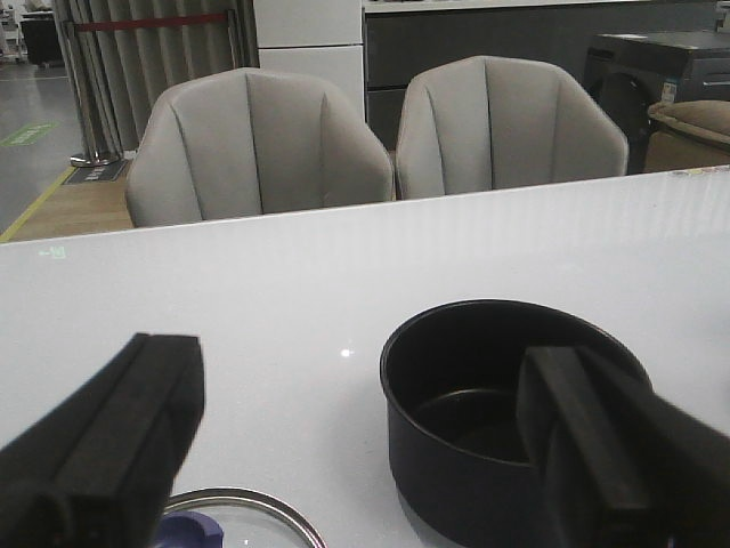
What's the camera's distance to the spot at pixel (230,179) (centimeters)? 105.9
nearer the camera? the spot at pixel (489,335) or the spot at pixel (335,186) spot at pixel (489,335)
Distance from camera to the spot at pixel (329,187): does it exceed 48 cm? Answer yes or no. yes
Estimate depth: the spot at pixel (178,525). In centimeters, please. 31.0
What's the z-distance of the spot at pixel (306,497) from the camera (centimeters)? 38.7
